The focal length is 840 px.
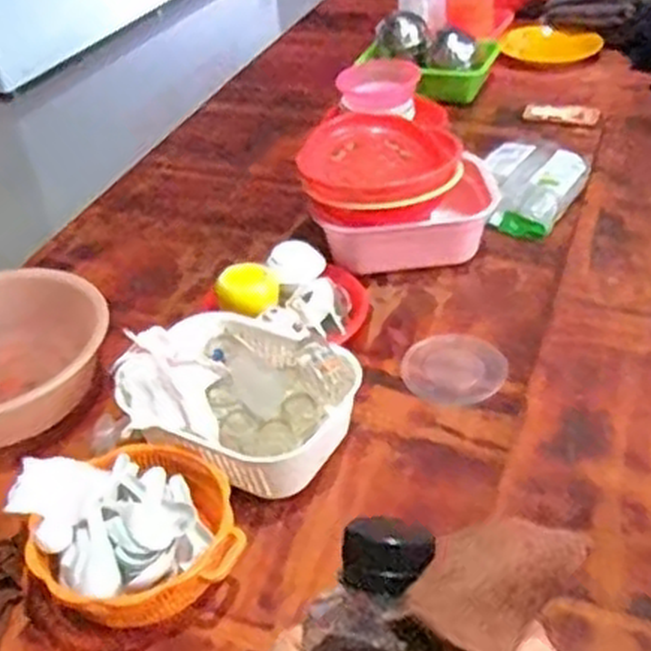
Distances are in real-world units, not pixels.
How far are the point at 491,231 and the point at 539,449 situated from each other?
1.625ft

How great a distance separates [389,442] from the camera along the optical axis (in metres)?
1.097

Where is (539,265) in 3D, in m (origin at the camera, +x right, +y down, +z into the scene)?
(0.345, -0.096, 1.353)

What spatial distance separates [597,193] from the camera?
4.886 ft

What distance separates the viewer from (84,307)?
1.202 m

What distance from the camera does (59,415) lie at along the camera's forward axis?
1.167 metres

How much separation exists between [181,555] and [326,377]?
0.274 meters

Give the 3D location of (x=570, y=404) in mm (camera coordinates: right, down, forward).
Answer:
(325, 105, 1103)

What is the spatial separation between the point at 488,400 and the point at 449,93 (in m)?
0.919

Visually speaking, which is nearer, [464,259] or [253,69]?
[464,259]

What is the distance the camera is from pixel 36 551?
911mm

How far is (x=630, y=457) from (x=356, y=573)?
0.841 meters

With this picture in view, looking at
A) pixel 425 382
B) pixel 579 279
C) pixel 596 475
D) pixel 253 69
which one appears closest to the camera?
pixel 596 475

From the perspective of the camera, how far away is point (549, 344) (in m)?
1.197

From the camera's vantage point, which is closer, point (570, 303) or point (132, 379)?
point (132, 379)

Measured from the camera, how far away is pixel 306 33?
2.463 metres

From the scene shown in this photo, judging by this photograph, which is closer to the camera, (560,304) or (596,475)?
(596,475)

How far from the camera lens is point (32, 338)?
4.172ft

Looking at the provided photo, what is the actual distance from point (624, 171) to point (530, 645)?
144.3 cm

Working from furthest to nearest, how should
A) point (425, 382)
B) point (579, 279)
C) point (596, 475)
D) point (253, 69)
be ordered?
point (253, 69)
point (579, 279)
point (425, 382)
point (596, 475)

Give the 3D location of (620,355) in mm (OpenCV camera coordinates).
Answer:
(411, 42, 1163)

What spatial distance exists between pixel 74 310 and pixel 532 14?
1.567 m

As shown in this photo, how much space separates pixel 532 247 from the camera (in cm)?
139.6
